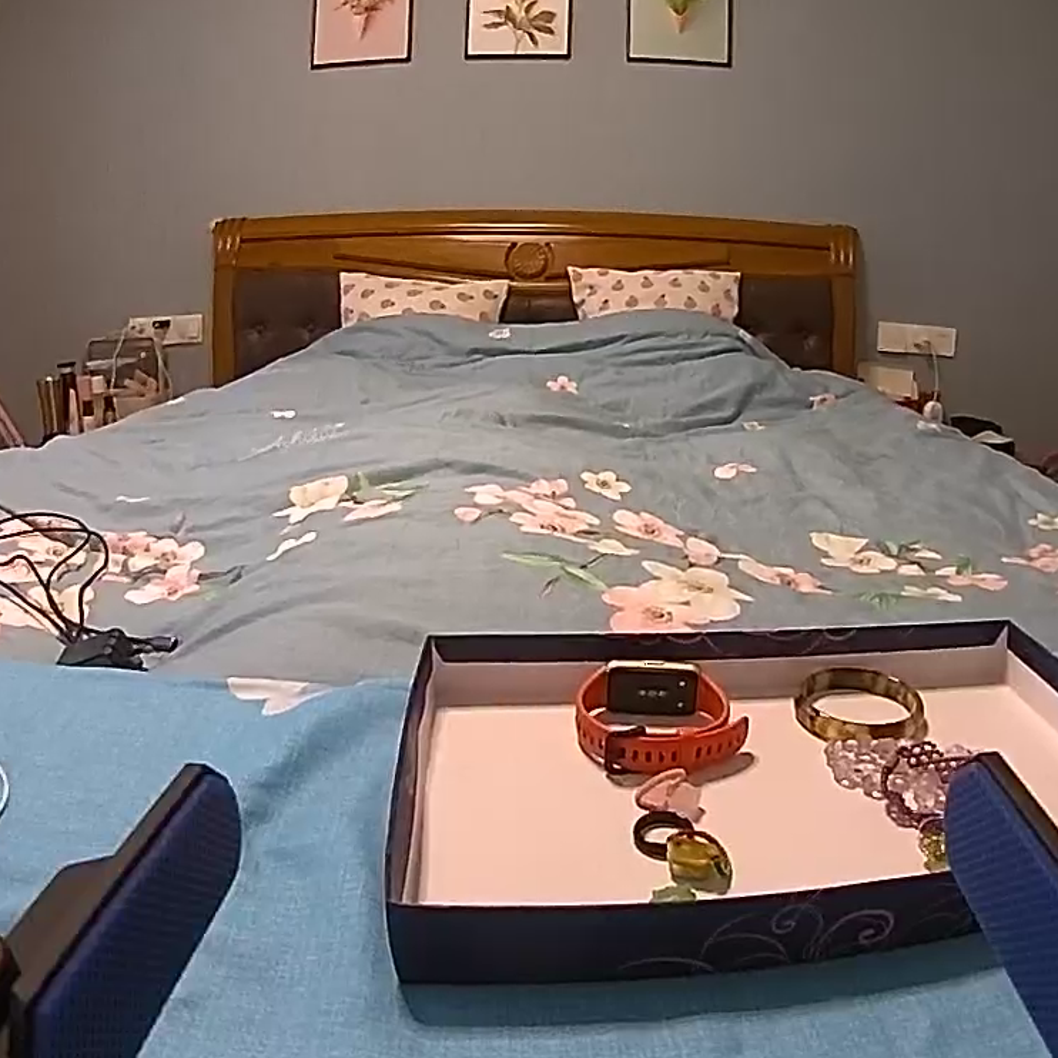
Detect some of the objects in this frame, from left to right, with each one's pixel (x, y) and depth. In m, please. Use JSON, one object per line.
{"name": "wooden bed", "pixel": [275, 291], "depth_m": 2.250}
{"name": "floral pillow", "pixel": [361, 295], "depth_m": 2.169}
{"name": "floral pillow", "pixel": [598, 293], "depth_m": 2.177}
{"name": "orange smartwatch", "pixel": [632, 717], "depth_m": 0.384}
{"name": "beaded bracelet", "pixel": [911, 777], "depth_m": 0.327}

